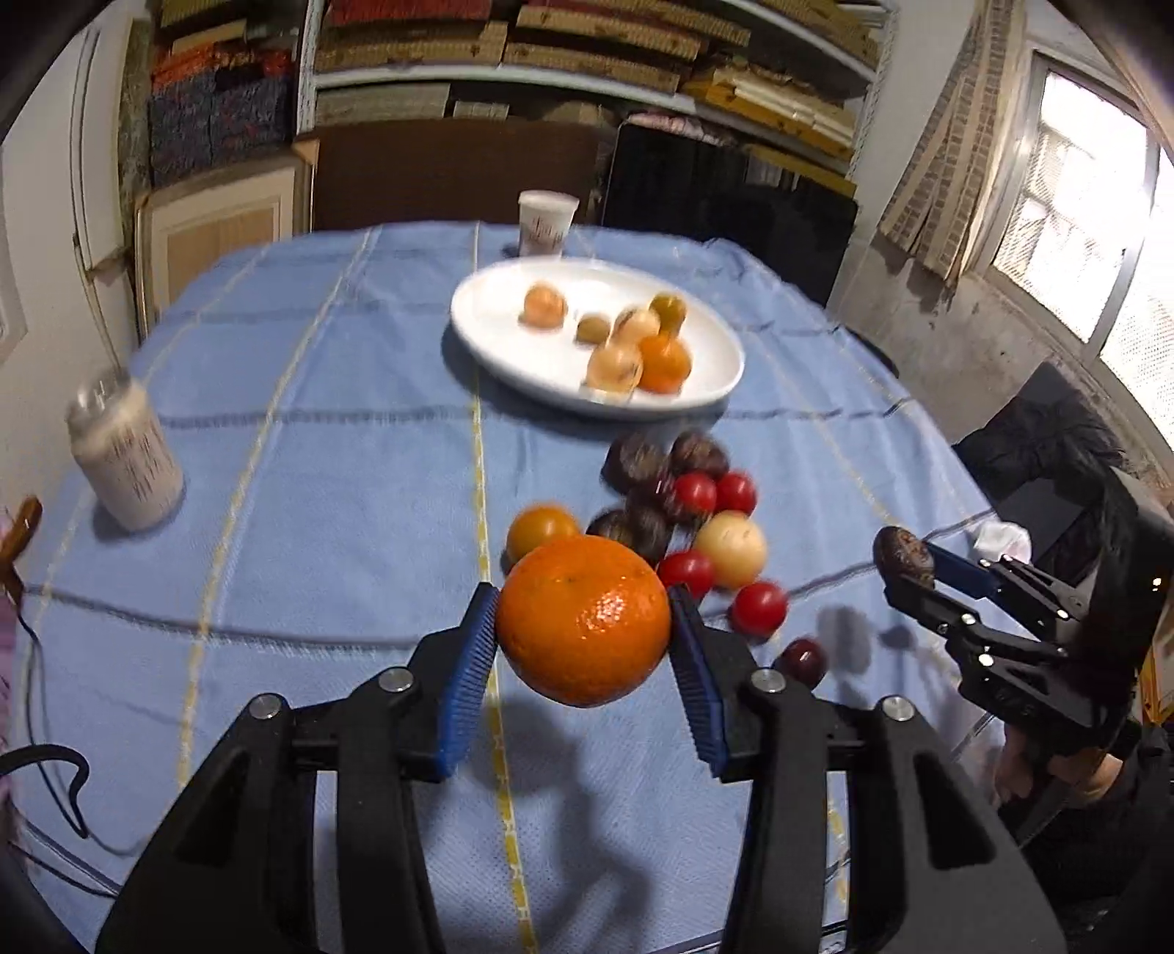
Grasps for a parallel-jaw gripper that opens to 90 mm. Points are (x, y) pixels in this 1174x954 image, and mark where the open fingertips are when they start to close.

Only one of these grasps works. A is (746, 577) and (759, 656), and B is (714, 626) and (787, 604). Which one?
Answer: B

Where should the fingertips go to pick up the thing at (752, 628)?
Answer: [[698, 618], [799, 608]]

